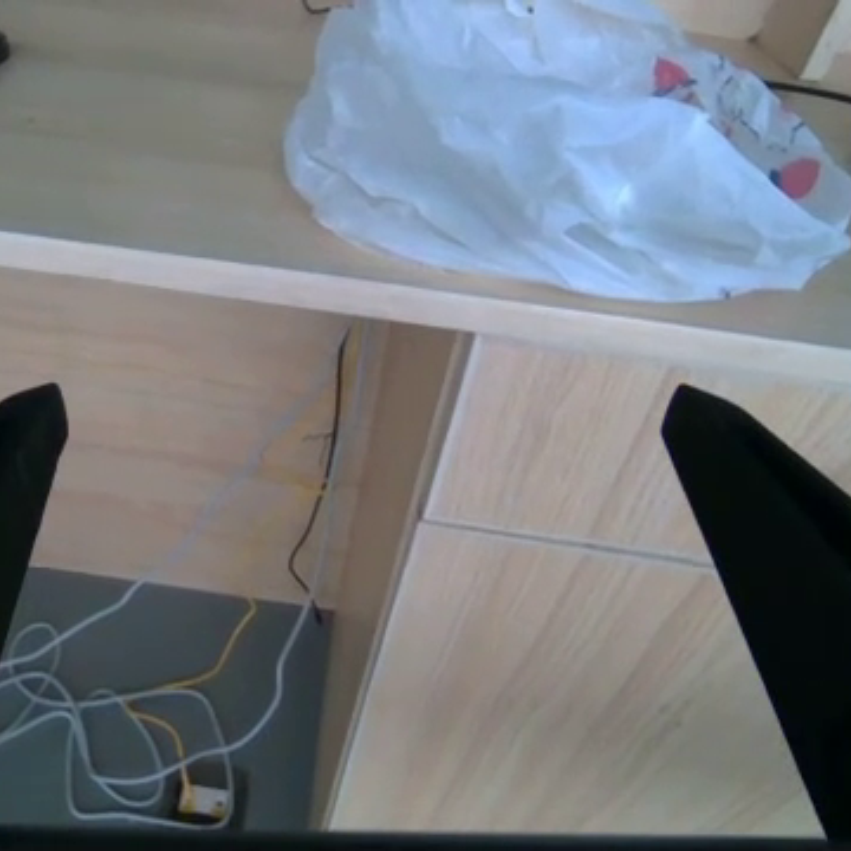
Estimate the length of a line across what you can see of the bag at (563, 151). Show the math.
Physical size ≈ 28.1 cm
Edges: (284, 151), (826, 151)
Apparent size = 826 − 284 = 542 px
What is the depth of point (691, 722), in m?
0.553
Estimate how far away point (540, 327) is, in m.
0.336
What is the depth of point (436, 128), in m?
0.293
